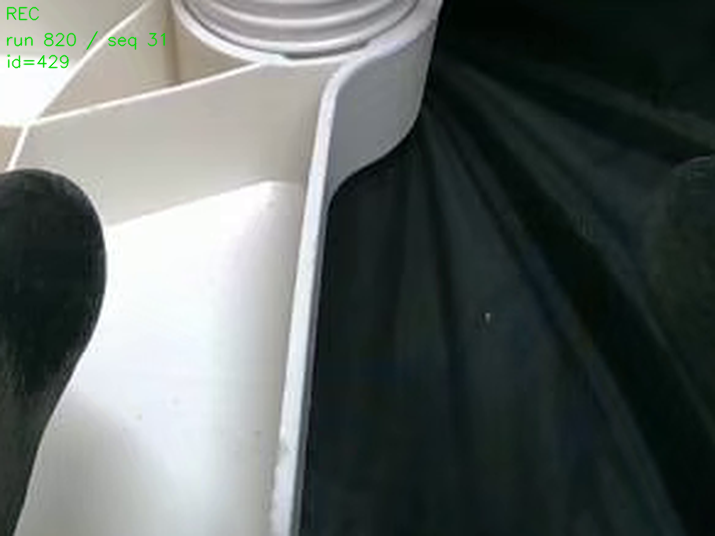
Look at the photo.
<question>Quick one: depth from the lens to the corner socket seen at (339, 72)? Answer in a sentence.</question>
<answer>In this image, the depth of the corner socket seen at (339, 72) is roughly 183mm.</answer>
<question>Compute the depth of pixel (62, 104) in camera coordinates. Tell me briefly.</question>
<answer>The camera sees pixel (62, 104) at a depth of 181mm.</answer>
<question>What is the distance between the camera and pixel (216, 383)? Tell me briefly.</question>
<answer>Looking through the camera, pixel (216, 383) is about 163mm away.</answer>
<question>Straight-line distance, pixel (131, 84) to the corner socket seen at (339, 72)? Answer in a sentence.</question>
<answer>A straight line from pixel (131, 84) to the corner socket seen at (339, 72) would be 47mm long.</answer>
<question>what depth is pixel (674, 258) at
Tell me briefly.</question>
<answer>The camera's distance to pixel (674, 258) comes out to 97mm.</answer>
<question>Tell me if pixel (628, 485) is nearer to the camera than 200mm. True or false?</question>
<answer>true</answer>
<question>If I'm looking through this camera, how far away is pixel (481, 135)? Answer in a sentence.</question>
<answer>Relative to the camera, pixel (481, 135) sits at a depth of 211mm.</answer>
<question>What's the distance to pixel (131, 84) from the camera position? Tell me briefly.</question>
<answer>The range from the camera to pixel (131, 84) is 201mm.</answer>
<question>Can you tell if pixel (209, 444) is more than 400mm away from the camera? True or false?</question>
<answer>false</answer>
